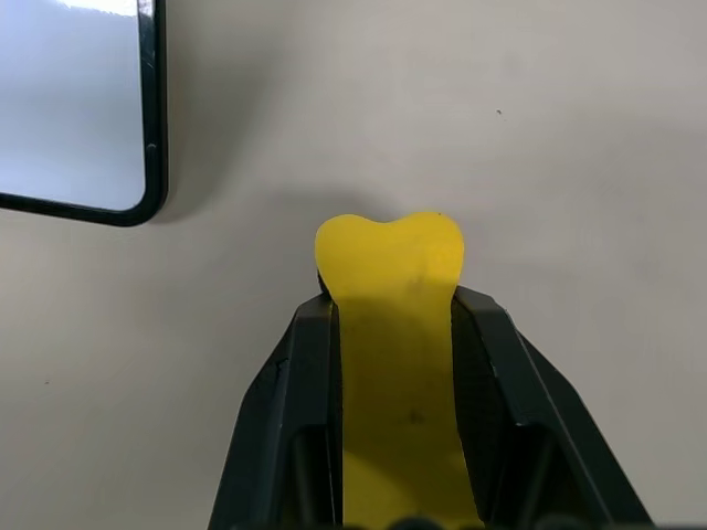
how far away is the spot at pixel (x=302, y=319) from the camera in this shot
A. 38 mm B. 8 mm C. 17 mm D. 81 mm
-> D. 81 mm
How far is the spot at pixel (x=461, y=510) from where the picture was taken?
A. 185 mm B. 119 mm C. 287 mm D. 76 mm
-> D. 76 mm
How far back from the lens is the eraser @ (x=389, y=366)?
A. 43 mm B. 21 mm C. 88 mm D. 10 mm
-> C. 88 mm
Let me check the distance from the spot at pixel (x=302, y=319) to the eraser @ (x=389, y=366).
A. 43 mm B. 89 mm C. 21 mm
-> C. 21 mm
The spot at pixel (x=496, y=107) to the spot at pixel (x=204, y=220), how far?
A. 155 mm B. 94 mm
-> B. 94 mm
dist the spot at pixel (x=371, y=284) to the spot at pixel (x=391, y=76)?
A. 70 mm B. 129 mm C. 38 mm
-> A. 70 mm
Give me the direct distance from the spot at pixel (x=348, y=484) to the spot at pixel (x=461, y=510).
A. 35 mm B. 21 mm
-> B. 21 mm
